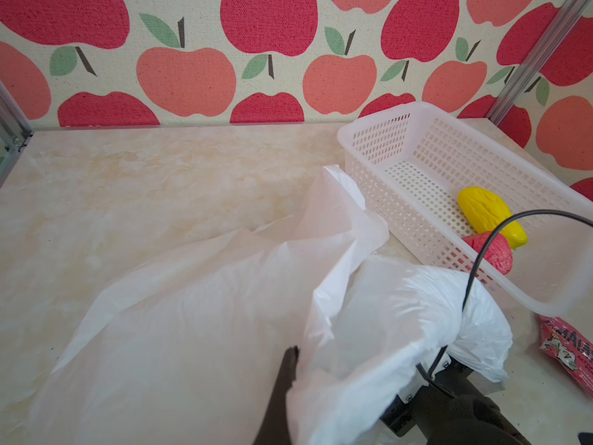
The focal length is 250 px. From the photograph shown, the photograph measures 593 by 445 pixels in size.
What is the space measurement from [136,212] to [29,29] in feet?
1.10

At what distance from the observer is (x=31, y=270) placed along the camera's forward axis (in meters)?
0.32

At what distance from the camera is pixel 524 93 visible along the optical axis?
0.70 m

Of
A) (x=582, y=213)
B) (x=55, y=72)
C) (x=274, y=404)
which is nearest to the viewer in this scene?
(x=274, y=404)

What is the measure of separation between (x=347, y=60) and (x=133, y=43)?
42.9cm

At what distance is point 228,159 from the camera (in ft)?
1.62

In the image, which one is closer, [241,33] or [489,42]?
[241,33]

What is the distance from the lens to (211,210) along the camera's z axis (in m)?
0.41

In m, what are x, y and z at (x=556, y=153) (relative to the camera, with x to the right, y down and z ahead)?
(0.684, -0.170, 0.648)

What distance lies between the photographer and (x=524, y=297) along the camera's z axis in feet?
0.86

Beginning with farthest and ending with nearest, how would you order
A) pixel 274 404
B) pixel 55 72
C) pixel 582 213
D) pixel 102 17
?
pixel 55 72, pixel 102 17, pixel 582 213, pixel 274 404

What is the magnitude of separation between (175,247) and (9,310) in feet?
0.61

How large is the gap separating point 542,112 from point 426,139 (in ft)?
1.47

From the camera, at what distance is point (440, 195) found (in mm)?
500

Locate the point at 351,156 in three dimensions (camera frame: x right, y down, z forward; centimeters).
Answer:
(8.9, -10.1, 40.4)

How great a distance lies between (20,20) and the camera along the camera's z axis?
392 millimetres

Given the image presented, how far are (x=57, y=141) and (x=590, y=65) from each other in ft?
3.78

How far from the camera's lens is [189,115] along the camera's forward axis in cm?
56.1

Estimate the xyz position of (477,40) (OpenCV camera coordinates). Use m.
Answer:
(0.445, -0.419, 0.602)

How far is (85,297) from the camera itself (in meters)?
0.31

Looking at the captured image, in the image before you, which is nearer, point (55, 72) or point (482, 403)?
point (482, 403)

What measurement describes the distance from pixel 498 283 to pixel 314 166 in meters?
0.35
